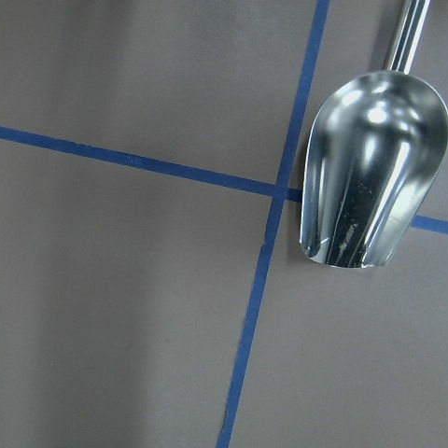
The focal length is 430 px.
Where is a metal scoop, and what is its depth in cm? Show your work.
Position in the image: (371, 168)
Endpoints: (328, 264), (420, 34)
Apparent span = √((420 − 328)² + (264 − 34)²) = 248 px
Real span ≈ 19.8 cm
Distance from the camera = focal length × real span / apparent span = 430 × 19.8 / 248 = 34.3 cm
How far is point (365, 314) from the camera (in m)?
0.348
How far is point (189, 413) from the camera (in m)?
0.353
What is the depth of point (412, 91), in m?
0.303
